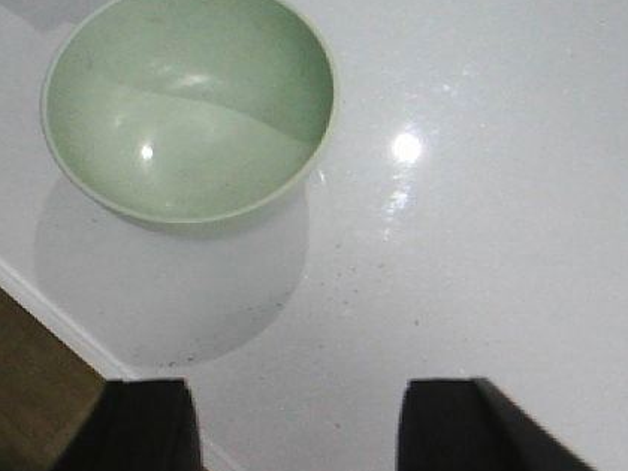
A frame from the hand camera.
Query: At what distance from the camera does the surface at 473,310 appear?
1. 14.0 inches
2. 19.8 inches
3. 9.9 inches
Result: 1
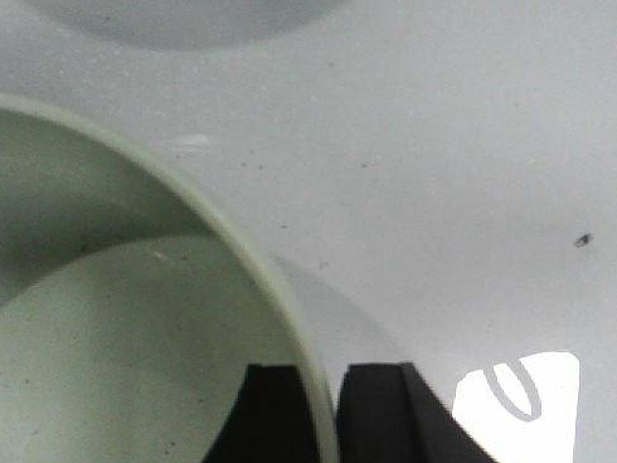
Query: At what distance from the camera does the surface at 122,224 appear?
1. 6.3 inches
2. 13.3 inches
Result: 1
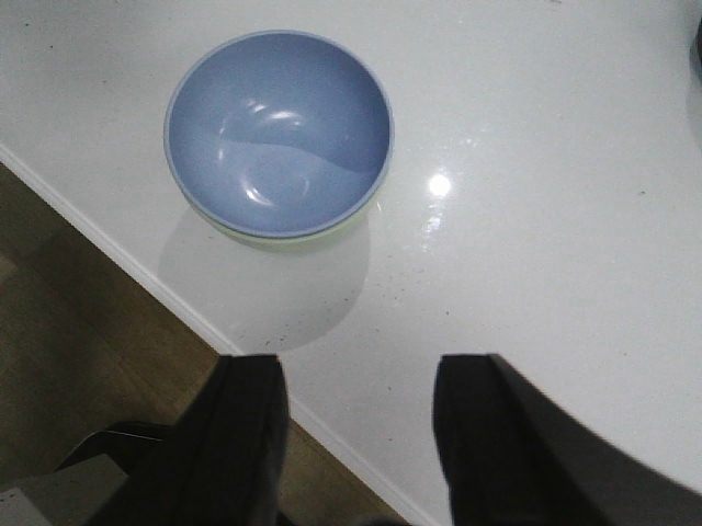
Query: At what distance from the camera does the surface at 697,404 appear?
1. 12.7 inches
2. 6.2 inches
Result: 1
